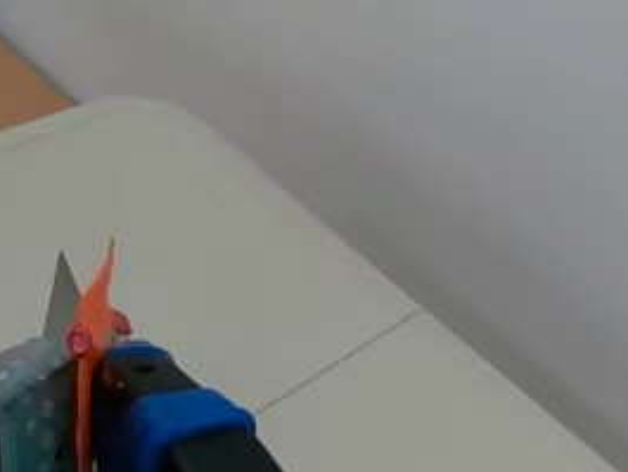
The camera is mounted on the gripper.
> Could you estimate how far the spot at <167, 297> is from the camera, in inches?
That's 21.6 inches.
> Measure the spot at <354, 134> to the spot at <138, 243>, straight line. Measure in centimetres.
Straight line: 25.8 centimetres.
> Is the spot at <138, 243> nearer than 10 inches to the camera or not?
Nope.
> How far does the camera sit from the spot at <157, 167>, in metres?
Maybe 0.634 metres.
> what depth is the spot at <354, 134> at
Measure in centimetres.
77.6 centimetres or so.
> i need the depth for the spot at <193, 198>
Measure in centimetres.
Somewhere near 62.1 centimetres.
